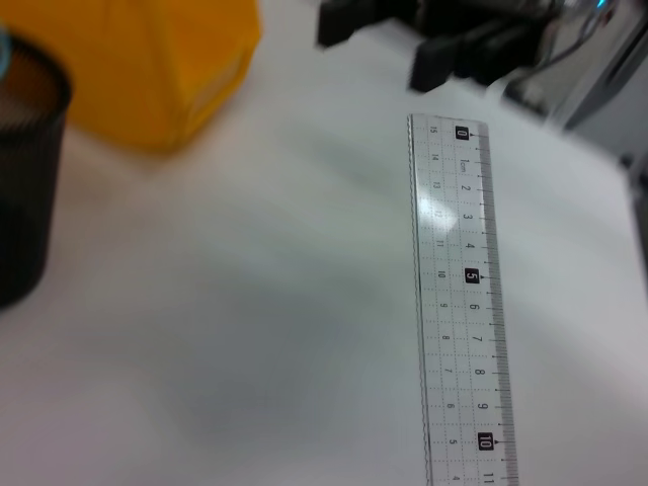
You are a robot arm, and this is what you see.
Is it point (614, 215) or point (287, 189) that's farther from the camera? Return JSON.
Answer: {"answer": "point (614, 215)"}
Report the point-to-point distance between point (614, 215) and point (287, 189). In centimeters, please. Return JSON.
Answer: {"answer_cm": 37.1}
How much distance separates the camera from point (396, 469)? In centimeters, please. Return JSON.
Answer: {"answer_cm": 31.9}
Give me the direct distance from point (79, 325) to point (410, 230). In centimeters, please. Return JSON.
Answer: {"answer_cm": 26.2}
